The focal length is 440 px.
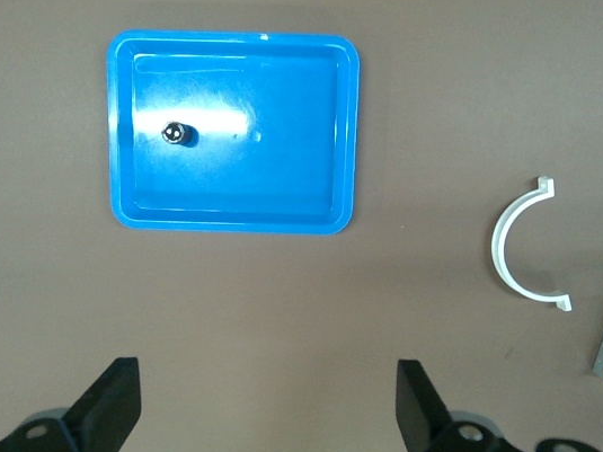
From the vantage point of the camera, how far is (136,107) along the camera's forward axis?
0.600 metres

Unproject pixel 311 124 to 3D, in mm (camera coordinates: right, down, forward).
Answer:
(14, -142, 609)

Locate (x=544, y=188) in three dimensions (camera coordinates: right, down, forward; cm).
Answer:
(34.0, -5.2, 61.1)

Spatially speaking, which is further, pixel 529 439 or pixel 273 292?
pixel 529 439

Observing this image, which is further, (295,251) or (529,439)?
(529,439)

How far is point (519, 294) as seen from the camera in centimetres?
65.6

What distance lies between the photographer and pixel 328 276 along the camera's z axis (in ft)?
2.118

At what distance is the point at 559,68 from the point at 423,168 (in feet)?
0.760

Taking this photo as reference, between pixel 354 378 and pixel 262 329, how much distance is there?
161 millimetres

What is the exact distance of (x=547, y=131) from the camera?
0.617m

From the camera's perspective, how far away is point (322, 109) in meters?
0.606

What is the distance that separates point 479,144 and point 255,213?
33.3 centimetres

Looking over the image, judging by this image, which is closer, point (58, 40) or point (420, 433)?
point (420, 433)

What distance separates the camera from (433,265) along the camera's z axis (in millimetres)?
646

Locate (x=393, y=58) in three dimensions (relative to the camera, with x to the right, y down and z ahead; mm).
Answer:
(127, -231, 597)

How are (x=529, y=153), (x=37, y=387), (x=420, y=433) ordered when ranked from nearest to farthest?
(x=420, y=433)
(x=529, y=153)
(x=37, y=387)

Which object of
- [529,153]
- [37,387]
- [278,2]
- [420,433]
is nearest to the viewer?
[420,433]

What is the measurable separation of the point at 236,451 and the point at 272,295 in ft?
0.861

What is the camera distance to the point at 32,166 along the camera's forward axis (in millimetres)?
611

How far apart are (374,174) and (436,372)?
320 mm

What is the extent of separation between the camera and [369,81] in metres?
0.602

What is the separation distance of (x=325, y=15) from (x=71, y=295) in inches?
21.40

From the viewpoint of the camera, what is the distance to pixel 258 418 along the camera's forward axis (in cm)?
68.1
